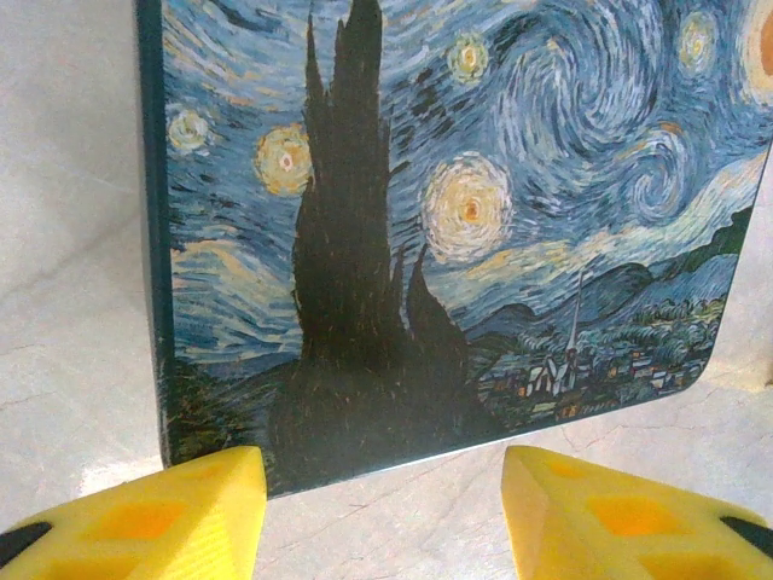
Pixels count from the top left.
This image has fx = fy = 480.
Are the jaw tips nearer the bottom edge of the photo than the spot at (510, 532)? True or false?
false
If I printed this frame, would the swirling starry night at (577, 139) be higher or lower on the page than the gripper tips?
higher
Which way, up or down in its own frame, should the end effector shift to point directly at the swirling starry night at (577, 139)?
up
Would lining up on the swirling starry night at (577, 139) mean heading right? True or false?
true
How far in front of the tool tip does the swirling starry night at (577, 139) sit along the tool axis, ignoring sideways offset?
0.045 metres
